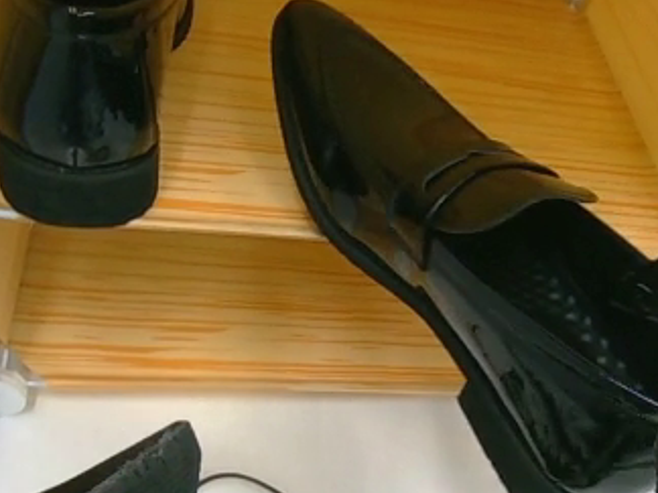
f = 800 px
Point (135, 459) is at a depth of 123 mm.
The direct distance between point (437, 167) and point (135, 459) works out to 255 mm.
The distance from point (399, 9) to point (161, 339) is 283 mm.
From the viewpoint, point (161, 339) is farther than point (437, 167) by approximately 166 mm.
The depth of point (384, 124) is 386 mm.
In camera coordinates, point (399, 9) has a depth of 581 mm.
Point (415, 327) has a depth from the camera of 563 mm.
